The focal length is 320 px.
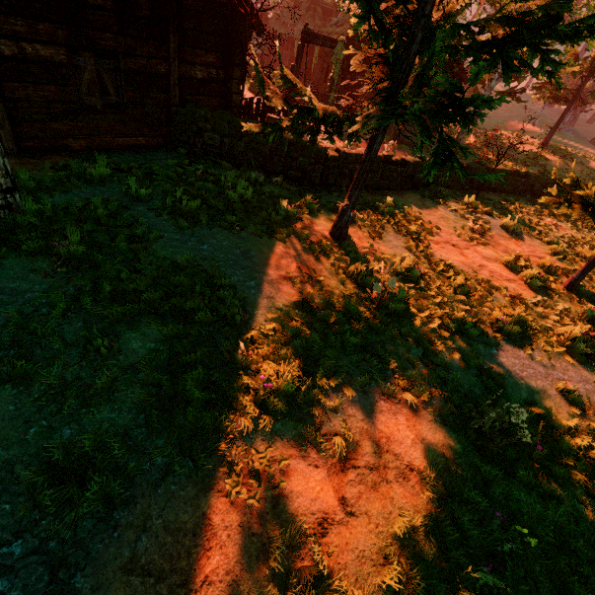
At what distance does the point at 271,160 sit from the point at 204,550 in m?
8.93

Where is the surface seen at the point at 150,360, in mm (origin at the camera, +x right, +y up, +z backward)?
(-1842, -789, -3903)

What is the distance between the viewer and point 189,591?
258 cm

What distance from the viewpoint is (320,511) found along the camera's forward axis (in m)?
3.29

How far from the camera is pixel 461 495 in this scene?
385cm

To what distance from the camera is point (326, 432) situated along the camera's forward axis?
3.90 metres

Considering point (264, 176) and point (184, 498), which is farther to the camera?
point (264, 176)

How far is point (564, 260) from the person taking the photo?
387 inches

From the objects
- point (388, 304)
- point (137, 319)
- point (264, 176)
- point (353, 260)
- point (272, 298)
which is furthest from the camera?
point (264, 176)

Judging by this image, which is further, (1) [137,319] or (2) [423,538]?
(1) [137,319]

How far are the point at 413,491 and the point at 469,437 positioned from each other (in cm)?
117

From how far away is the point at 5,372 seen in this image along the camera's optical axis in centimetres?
334

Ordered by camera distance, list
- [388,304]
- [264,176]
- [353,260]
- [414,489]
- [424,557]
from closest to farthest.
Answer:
[424,557] < [414,489] < [388,304] < [353,260] < [264,176]

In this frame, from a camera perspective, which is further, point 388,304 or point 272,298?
point 388,304

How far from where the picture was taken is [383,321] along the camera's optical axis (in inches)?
223

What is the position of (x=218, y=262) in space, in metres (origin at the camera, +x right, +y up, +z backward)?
(-1.43, 0.62, -5.68)

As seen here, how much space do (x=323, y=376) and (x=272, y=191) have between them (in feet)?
19.5

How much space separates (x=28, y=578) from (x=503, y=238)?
12.3 metres

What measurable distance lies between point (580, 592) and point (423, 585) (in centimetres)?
191

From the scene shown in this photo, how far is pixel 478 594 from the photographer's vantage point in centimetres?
322

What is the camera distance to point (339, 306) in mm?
5586

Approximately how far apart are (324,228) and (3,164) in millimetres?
5977

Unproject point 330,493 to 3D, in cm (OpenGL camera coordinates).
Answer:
(35, -214, -343)
